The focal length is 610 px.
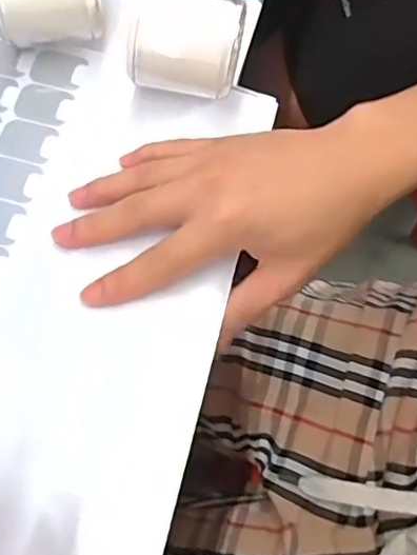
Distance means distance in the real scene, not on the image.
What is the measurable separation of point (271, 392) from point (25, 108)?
274 mm

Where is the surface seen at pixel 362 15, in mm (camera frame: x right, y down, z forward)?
(157, -268, 606)

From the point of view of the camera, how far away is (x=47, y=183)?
334 millimetres

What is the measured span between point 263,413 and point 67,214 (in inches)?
9.26

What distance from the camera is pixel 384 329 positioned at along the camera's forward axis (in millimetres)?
480

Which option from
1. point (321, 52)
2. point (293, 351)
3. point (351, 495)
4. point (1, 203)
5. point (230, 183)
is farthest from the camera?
point (321, 52)

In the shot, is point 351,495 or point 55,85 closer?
point 55,85

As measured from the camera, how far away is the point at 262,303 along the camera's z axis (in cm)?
31.4

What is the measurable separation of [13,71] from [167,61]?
104mm

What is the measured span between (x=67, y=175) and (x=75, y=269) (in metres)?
0.056

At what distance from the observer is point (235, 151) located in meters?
0.309

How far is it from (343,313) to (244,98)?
0.211m

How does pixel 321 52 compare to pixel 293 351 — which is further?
pixel 321 52

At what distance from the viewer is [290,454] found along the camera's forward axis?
0.472 metres

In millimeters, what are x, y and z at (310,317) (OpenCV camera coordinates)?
(79, 30, 492)

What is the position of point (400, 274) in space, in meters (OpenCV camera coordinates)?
(0.350, -0.009, 1.150)

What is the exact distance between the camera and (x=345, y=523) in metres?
0.431

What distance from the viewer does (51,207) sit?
1.078 feet

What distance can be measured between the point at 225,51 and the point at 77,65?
0.100 metres

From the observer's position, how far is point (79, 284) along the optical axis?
0.318 meters

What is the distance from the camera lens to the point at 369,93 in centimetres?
60.3

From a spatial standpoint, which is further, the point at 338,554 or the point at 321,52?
the point at 321,52

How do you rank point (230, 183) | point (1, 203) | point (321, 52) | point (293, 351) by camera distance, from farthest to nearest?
point (321, 52)
point (293, 351)
point (1, 203)
point (230, 183)
